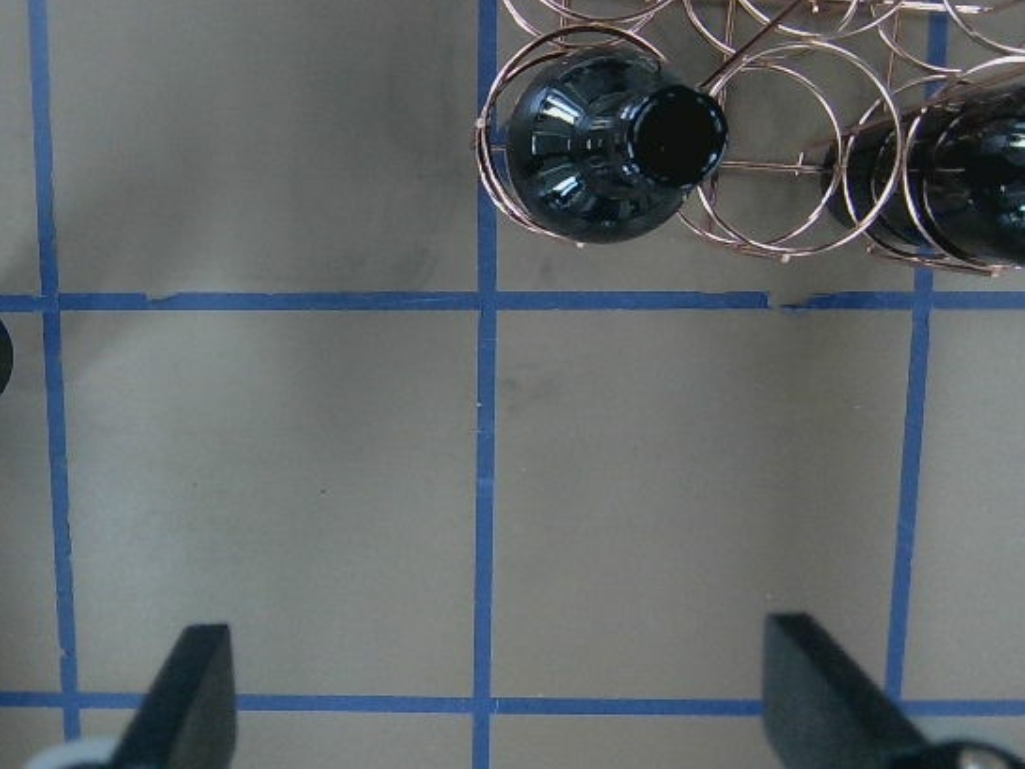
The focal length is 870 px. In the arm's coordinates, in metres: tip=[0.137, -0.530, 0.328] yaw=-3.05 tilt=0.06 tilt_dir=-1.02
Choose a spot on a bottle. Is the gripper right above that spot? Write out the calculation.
Bottle: pixel (614, 140)
Where the gripper would land: (466, 385)
Error right in the picture ≈ 0.037 m
Error up in the picture ≈ 0.100 m
Picture right, in the arm's axes = (cos(yaw), sin(yaw)) = (cos(-3.05), sin(-3.05)) = (-0.996, -0.091)
Picture up, in the arm's axes = (-sin(yaw), cos(yaw)) = (0.091, -0.996)
Move = error right · picture right + error up · picture up = 0.037 · (-0.996, -0.091) + 0.100 · (0.091, -0.996) = (-0.028, -0.103) m
Goal = tip + move = (0.137, -0.530) + (-0.028, -0.103) = (0.109, -0.633) m
Length of the move = √((-0.028)² + (-0.103)²) = 0.107 m
Lined up (within 0.02 m)? 0.107 ≥ 0.02, so no
